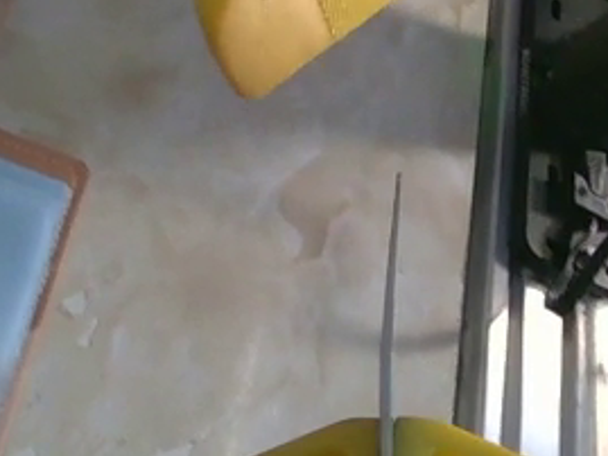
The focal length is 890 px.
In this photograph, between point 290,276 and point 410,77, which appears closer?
point 290,276

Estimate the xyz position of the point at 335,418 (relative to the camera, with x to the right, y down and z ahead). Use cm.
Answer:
(1.1, 6.5, 31.4)

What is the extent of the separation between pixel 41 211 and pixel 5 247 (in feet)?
0.054

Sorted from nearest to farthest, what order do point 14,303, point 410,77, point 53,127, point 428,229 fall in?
1. point 14,303
2. point 53,127
3. point 428,229
4. point 410,77

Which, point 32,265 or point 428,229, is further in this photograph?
point 428,229

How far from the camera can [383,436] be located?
8.5 centimetres

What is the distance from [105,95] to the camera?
31.6 cm

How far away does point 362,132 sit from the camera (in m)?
0.369

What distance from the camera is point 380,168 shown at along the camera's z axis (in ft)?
1.200

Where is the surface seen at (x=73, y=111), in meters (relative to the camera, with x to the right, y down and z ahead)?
(-0.078, -0.040, 0.308)

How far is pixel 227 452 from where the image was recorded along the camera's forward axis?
29.1 cm

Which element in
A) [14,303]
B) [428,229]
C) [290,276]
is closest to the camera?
[14,303]

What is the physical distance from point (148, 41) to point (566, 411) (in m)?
0.223

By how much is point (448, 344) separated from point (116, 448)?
13.6 cm

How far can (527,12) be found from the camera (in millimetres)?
444

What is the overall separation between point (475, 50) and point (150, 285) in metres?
0.211

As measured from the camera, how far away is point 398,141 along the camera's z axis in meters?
0.377

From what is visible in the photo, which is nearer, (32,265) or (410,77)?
(32,265)

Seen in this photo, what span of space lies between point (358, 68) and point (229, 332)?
0.449 ft

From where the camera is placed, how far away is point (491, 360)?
1.169ft

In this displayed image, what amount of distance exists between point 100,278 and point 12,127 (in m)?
0.058

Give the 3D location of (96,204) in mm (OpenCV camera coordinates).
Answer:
(-68, -8, 300)

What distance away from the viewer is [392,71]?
391mm
